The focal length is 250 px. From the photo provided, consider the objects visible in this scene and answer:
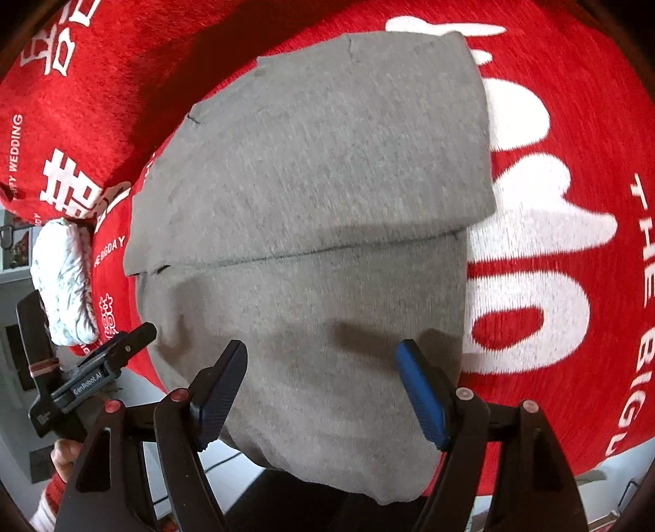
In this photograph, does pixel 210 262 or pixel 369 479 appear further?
pixel 210 262

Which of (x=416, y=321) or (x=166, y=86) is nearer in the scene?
(x=416, y=321)

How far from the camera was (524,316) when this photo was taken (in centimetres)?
10.9

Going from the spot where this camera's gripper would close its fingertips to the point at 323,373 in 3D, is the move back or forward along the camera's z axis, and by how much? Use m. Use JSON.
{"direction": "forward", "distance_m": 0.030}

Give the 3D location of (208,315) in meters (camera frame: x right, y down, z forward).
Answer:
(-0.107, 0.037, 0.217)

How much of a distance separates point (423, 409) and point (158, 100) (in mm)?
412

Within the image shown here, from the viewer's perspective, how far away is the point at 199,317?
224 mm

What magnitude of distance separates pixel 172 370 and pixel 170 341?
4.2 cm

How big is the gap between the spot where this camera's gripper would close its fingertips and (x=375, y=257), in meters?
0.06

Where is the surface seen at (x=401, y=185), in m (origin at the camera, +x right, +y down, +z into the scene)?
(0.043, -0.049, 0.127)

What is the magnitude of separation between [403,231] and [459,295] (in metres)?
0.04

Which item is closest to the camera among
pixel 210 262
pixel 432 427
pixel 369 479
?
pixel 432 427

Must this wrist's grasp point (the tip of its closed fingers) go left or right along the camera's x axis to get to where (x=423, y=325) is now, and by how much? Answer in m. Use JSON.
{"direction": "right", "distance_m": 0.054}

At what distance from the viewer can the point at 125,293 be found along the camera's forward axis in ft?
1.43

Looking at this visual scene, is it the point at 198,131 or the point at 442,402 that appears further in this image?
the point at 198,131

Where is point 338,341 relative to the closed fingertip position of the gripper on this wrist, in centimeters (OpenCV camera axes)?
(0.9, 0.4, 2.4)

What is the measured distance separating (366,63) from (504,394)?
24.0cm

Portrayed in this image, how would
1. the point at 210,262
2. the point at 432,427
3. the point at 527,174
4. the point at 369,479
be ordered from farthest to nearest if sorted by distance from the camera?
the point at 210,262 → the point at 369,479 → the point at 527,174 → the point at 432,427

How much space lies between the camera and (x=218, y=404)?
0.08 meters

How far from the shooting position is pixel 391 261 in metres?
0.14

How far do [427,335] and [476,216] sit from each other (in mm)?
69

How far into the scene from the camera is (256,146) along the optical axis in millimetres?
177

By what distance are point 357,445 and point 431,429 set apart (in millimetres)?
108

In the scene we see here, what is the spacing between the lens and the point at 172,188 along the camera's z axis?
247 millimetres

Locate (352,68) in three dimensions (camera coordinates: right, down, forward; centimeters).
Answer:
(2.2, -15.0, 13.5)

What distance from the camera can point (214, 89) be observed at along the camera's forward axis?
236 mm

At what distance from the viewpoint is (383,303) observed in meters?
0.14
